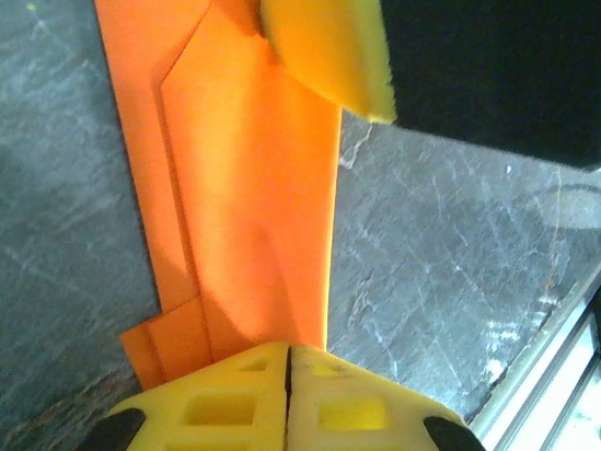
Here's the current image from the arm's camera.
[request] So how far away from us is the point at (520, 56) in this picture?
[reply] Its depth is about 2.4 in.
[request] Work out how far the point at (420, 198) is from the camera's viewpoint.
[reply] About 5.3 in from the camera.
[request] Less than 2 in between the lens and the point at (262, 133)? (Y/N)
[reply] N
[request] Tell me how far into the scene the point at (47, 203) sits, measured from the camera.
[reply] It's about 2.7 in away.
